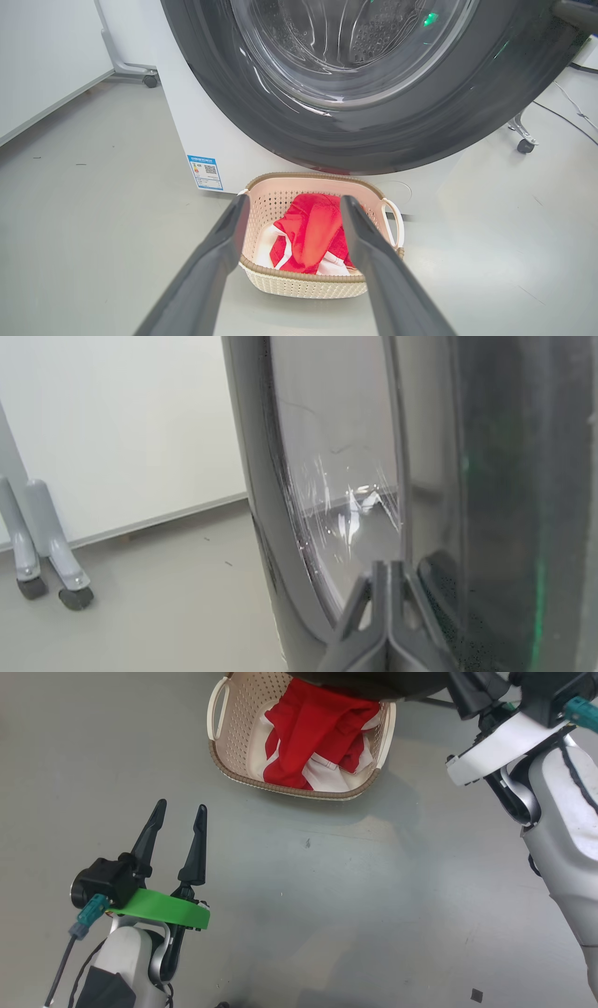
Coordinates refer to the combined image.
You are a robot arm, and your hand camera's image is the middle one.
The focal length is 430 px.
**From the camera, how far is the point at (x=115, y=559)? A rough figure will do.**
1.11 metres

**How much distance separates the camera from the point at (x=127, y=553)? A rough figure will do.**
1.14 metres

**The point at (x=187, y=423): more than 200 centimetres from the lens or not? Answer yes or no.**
no

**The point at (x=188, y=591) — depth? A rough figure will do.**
0.93 metres

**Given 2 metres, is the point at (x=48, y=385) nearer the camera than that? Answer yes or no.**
yes

